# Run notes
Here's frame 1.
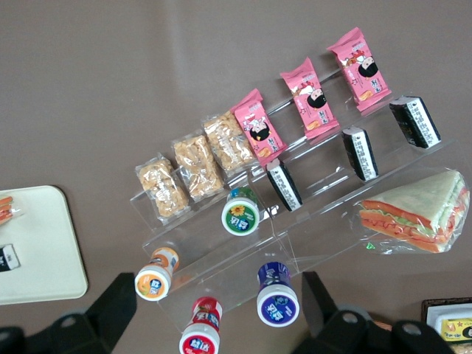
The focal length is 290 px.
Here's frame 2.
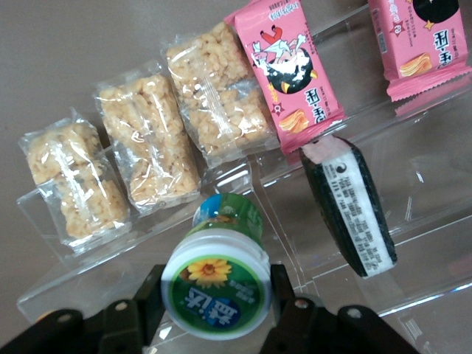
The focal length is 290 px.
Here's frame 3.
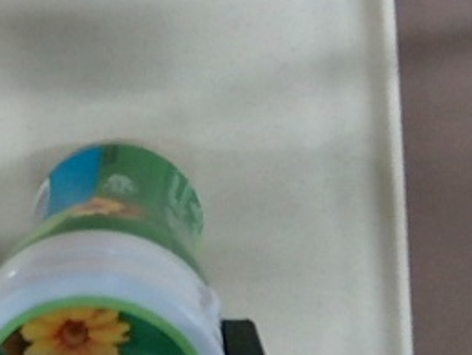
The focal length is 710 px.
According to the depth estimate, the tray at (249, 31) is 0.20 metres from the camera.
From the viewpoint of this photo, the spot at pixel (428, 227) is 0.23 metres away.
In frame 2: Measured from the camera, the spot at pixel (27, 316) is 0.25 metres away.
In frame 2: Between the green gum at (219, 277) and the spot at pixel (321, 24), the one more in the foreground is the green gum at (219, 277).
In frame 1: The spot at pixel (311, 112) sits 0.47 metres from the camera.
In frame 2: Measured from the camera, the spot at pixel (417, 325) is 0.33 metres away.
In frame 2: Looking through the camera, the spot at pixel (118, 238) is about 0.27 metres away.
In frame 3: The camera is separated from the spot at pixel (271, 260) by 0.23 metres.
